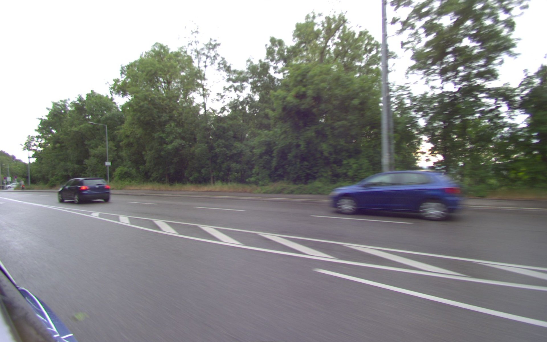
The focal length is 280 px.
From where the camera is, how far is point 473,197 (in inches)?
294

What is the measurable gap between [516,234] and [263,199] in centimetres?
1072

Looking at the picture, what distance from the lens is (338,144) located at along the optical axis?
1680 cm

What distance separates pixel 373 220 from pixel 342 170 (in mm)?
11777

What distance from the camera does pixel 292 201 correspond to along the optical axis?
1380 centimetres

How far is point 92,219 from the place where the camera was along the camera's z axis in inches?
397

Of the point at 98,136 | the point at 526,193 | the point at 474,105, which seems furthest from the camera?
the point at 98,136

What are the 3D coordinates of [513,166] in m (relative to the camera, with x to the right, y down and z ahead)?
(10.66, -0.13, 12.39)

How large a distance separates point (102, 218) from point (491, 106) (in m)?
16.8

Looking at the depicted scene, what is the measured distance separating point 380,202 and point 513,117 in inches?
420

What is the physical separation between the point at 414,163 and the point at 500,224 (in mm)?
7587

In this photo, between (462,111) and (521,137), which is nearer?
(521,137)

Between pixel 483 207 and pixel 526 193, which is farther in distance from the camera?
pixel 526 193

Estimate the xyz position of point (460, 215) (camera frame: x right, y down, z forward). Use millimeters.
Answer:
(5288, 1224, 7875)

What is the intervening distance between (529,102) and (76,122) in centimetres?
4854

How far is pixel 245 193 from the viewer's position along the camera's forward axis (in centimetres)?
1924

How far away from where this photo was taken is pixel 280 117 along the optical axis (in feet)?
62.7

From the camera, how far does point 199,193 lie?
68.7 feet

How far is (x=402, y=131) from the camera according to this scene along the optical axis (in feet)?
44.9

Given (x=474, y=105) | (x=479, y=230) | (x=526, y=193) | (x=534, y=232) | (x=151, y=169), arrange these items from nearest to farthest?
(x=534, y=232) → (x=479, y=230) → (x=526, y=193) → (x=474, y=105) → (x=151, y=169)

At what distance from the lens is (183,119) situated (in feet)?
88.6

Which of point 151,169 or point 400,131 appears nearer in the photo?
point 400,131

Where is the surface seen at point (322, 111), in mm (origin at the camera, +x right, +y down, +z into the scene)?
(3051, -3242, 16238)
